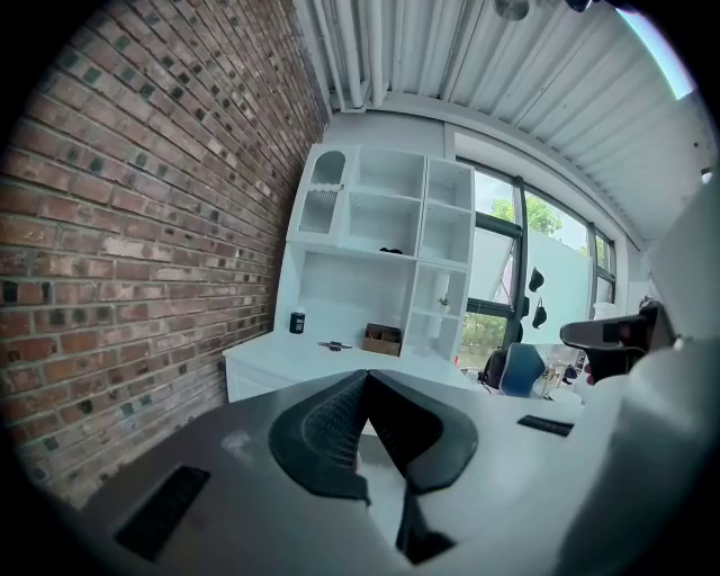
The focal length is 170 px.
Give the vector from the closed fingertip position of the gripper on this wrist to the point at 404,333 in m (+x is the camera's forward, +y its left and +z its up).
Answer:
(0.705, -0.199, -0.174)

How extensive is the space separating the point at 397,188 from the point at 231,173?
37.55 inches

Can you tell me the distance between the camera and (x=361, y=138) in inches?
44.86

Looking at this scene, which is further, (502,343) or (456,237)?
(502,343)

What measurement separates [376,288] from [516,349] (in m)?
1.258

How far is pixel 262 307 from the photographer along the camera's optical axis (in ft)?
3.014

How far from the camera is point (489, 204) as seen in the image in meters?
1.415

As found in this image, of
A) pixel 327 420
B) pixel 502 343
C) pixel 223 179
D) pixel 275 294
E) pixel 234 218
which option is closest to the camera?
pixel 327 420

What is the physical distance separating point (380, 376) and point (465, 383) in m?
0.713

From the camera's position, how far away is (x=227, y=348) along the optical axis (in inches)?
25.78

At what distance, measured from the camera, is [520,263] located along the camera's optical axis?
1.318 metres

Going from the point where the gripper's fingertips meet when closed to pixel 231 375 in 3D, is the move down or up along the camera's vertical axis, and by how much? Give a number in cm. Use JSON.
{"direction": "down", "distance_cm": 27.8}

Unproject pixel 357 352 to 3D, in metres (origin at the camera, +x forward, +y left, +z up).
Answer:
(0.793, 0.027, -0.314)

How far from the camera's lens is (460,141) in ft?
3.844

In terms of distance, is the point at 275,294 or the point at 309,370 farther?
the point at 275,294

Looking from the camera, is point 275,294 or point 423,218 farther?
point 275,294

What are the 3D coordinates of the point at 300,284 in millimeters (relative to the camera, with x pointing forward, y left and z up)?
(1153, 434, 27)

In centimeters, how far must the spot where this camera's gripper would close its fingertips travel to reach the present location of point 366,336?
78.6

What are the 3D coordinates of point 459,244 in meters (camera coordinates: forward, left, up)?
(0.899, -0.565, 0.253)

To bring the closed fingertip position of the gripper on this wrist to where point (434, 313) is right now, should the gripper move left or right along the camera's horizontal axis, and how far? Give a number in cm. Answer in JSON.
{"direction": "right", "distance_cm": 34.6}

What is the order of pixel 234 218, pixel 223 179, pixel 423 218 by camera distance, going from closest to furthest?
pixel 223 179, pixel 234 218, pixel 423 218

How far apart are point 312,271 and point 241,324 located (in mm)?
568

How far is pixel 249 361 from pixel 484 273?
6.154ft

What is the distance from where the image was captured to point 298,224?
831mm

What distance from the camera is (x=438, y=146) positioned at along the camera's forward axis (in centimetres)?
110.6

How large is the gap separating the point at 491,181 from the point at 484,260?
918 millimetres

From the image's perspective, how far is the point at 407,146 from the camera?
1.121 metres
